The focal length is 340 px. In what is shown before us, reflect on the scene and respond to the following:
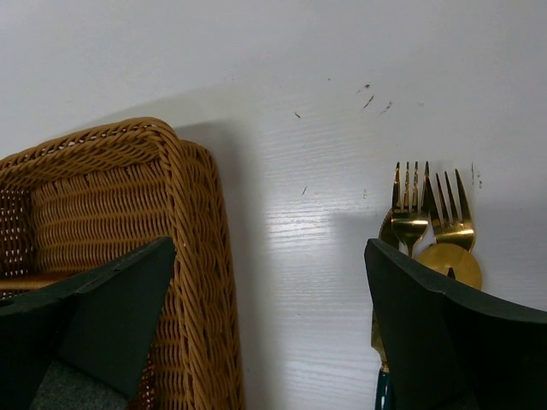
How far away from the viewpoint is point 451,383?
0.074 metres

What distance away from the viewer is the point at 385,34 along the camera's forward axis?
237 millimetres

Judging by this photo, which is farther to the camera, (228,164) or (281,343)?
(228,164)

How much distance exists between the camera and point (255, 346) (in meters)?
0.280

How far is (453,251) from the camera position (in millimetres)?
215

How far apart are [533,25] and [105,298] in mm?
265

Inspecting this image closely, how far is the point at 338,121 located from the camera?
25.0 cm

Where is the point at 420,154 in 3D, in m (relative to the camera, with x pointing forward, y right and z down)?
(0.227, 0.095, -0.033)

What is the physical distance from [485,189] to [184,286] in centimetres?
20.8

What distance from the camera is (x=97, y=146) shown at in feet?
0.905

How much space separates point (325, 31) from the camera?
0.255m

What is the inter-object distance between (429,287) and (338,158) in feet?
0.561

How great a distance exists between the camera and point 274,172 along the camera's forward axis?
0.273 meters

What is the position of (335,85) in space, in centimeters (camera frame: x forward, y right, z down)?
(25.2, 4.1, -8.8)

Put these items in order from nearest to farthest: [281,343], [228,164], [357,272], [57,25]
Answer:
1. [357,272]
2. [281,343]
3. [228,164]
4. [57,25]

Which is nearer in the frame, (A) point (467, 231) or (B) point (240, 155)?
(A) point (467, 231)

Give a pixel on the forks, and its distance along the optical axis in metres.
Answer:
[425, 218], 0.223 metres

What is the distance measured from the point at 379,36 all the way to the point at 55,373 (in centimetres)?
25.8
